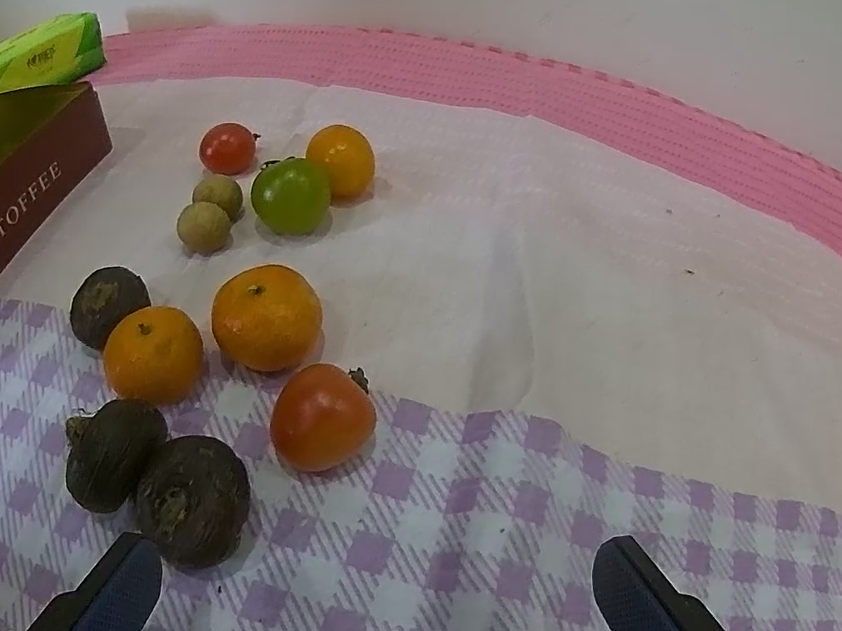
A helper must lay a rope straight from the camera to one object. Which requires the longest rope, the green tissue pack or the green fruit at pixel (291, 191)? Answer: the green tissue pack
After exchanging the two side halves of this picture, would the right half contain the green fruit at pixel (291, 191)? Answer: yes
After a left-right flip of the image, is the green tissue pack to the right or left of the green fruit at pixel (291, 191)? Answer: right
First claim: the green tissue pack is not nearer the camera than the green fruit at pixel (291, 191). Second claim: the green fruit at pixel (291, 191) is not nearer the camera than the green tissue pack. Which is mistaken, the second claim or the first claim? Answer: the second claim
Assuming the lens faces north, is the dark brown round fruit at pixel (195, 484) west or east of the green tissue pack? Answer: east
In a swap of the red tomato at pixel (324, 415) and the dark brown round fruit at pixel (195, 484), is the red tomato at pixel (324, 415)'s trip across the image toward the left or right? Answer: left
